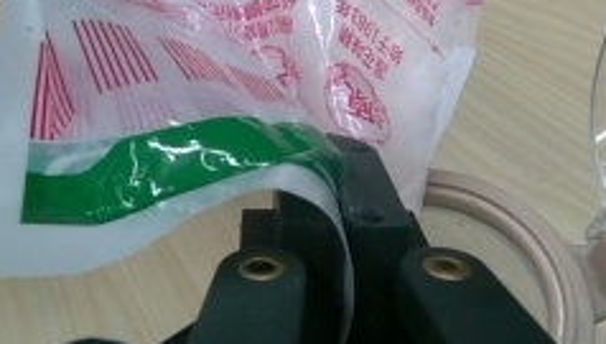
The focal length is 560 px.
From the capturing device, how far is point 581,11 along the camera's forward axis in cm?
33.9

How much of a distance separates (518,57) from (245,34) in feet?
0.808

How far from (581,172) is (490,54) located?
0.299 feet

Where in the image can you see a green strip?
(154, 169)

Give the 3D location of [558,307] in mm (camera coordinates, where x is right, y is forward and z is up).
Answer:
(63, 141, -33)

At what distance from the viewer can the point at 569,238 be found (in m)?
0.251

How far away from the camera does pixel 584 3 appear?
0.343 m

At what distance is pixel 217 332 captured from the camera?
0.061 meters

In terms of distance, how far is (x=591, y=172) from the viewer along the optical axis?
270 millimetres

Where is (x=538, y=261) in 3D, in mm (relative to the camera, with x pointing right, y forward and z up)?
(61, 149, -23)

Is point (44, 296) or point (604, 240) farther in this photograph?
point (44, 296)

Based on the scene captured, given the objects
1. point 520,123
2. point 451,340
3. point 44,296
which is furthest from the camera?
point 520,123

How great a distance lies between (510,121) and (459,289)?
245 mm

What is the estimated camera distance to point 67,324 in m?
0.257

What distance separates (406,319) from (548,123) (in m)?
0.249

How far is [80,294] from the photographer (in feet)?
0.873

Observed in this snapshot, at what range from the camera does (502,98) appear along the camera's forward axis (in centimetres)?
30.6

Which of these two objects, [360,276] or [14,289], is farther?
[14,289]
